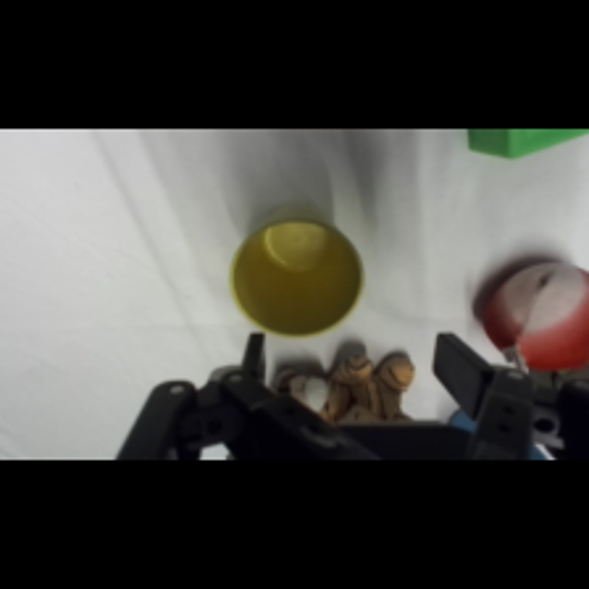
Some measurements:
### How far does the camera sit from the yellow cup at (298,277), in inches? Return JSON.
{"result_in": 10.0}

### How far does the camera sit from pixel (487,198), in inches? Return JSON.
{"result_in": 9.2}

### How far does the camera sit from pixel (190,351), in inches? Return JSON.
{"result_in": 12.4}

### How far does the camera sit from pixel (414,148), in inches? Return JSON.
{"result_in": 8.7}

